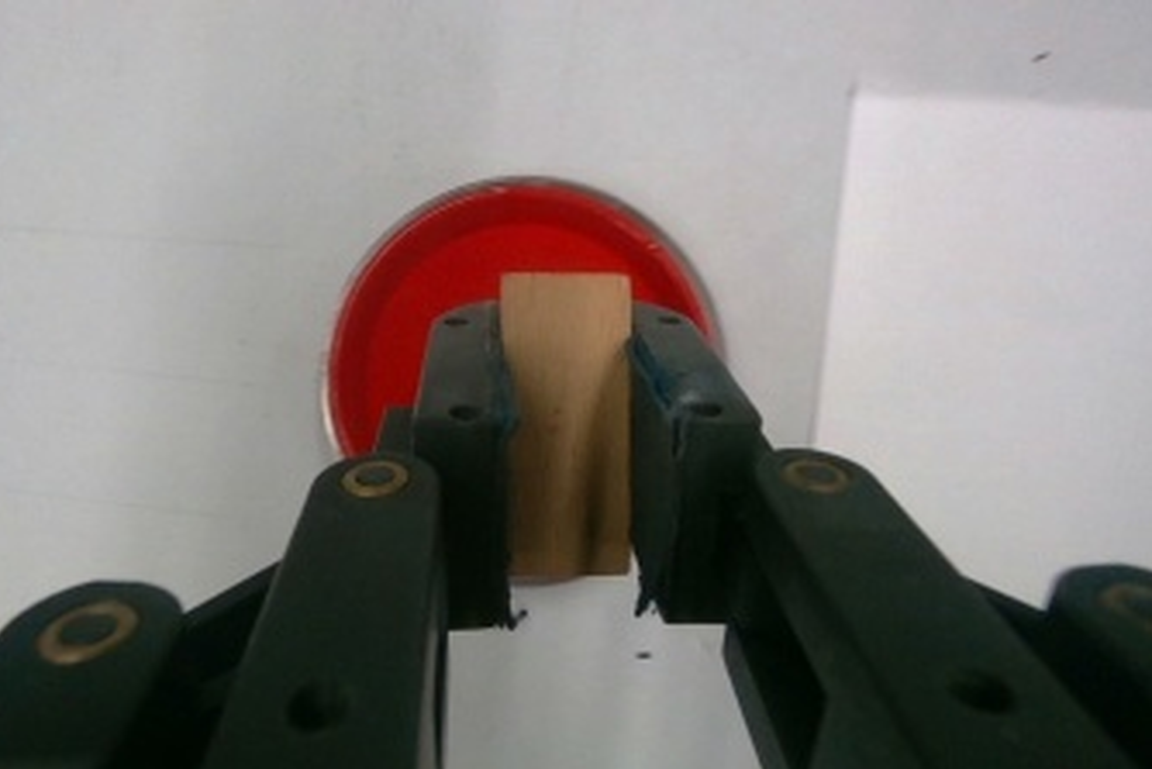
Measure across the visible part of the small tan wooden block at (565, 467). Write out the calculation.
Actual size ≈ 3.9 cm
Opposite edges: (565, 277), (565, 574)
Size in pixels = 574 − 277 = 297 px
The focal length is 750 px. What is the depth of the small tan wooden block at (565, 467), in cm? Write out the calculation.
Depth = focal length × actual size / size in pixels = 750 × 3.9 / 297 = 9.8 cm
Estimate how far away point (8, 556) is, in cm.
17.2
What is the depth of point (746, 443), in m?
0.079
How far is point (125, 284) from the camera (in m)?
0.168
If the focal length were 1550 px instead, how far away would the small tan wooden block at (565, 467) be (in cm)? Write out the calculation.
Depth = focal length × actual size / size in pixels = 1550 × 3.9 / 297 = 20.4 cm
